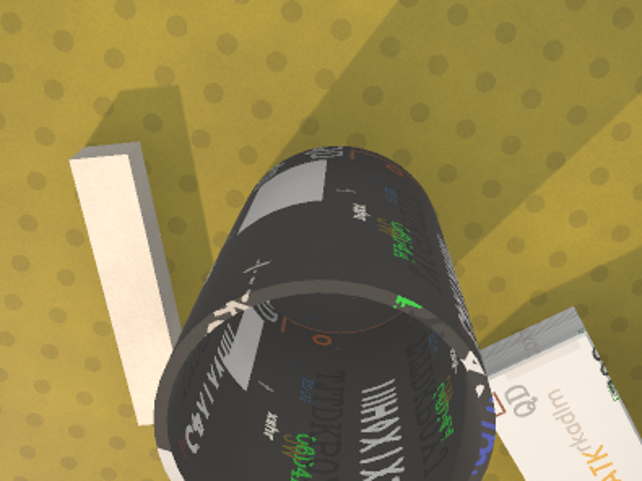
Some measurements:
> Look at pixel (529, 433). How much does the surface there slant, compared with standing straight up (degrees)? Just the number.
90
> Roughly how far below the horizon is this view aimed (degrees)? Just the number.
67
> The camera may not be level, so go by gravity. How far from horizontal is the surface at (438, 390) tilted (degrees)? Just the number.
89
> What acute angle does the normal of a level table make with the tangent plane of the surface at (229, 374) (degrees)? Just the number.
1
